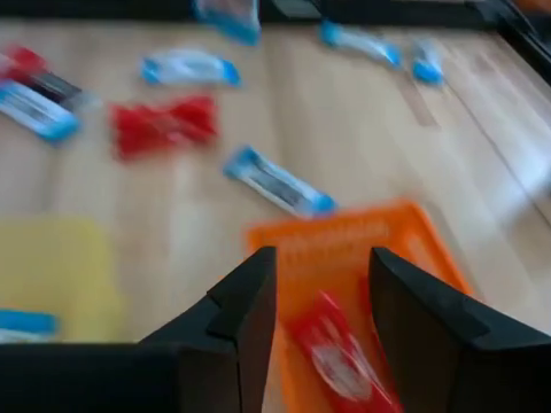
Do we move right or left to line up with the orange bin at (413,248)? right
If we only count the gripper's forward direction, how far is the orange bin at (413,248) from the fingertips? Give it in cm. 11.8 centimetres
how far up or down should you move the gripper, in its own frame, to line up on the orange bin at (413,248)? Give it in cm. 5.4 centimetres down
